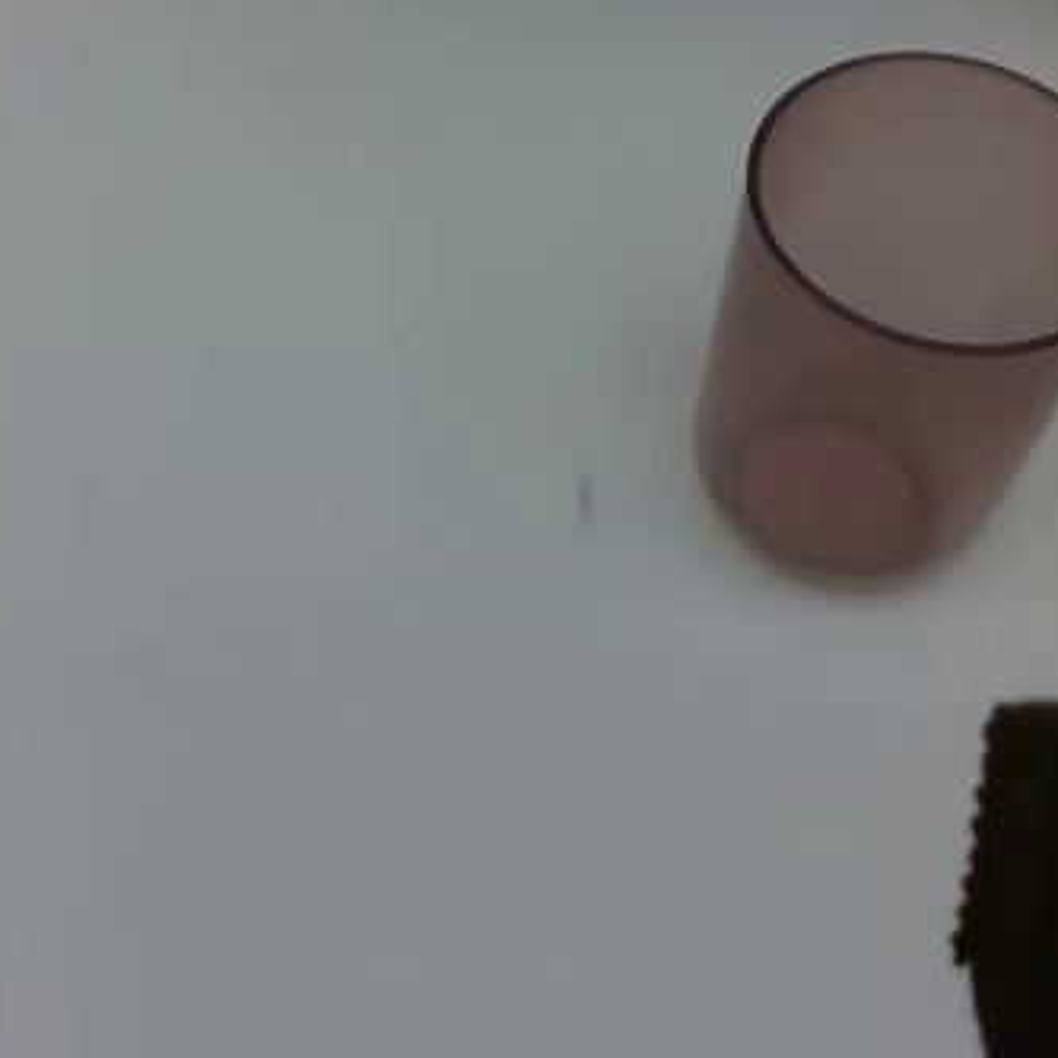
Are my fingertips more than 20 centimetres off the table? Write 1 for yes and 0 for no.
1

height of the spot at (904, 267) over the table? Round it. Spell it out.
six centimetres

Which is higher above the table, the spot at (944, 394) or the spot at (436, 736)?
the spot at (944, 394)

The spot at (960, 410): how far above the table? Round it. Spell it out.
eight centimetres

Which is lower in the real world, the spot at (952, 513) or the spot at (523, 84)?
the spot at (523, 84)

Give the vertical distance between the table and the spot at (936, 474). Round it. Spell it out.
six centimetres

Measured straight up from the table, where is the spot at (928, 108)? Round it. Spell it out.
nine centimetres

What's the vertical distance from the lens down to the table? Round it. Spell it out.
thirty-six centimetres

